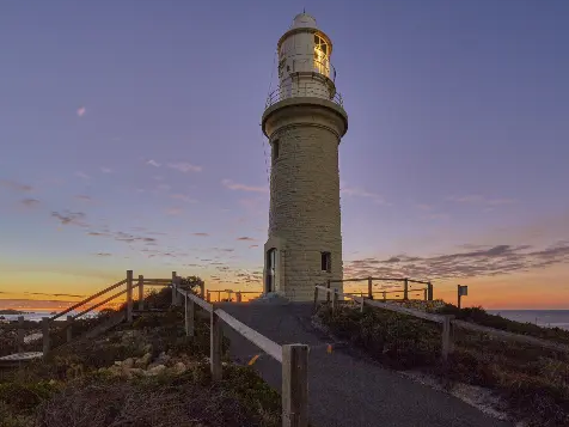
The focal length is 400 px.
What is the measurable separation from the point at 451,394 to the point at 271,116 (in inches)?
698

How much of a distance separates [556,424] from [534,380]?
937 millimetres

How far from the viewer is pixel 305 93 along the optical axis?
2120 centimetres

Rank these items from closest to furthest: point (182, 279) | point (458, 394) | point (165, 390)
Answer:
point (165, 390) → point (458, 394) → point (182, 279)

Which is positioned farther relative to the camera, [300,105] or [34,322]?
[300,105]

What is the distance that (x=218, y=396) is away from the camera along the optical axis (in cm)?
467

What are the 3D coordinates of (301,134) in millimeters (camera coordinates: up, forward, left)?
(4153, 20676, -936)

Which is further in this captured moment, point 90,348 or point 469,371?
point 90,348

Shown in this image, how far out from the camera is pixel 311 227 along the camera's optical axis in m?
19.7

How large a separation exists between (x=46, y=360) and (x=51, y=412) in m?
8.18

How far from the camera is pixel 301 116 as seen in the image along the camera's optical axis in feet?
68.1

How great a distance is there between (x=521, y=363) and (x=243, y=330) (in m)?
7.71

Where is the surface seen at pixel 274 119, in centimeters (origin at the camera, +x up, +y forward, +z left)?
(523, 2185, 53)

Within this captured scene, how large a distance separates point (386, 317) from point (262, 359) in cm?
397

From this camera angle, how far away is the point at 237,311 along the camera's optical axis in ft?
52.7

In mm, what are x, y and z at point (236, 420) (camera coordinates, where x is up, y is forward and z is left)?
(-2234, 4312, 517)

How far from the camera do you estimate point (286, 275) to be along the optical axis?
19.7m

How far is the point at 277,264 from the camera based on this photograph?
64.8ft

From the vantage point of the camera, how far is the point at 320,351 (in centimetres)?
999

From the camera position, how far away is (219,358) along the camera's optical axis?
19.4ft

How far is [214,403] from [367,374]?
4398 millimetres

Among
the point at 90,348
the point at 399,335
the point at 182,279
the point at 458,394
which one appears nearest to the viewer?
the point at 458,394

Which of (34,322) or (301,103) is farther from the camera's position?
(301,103)
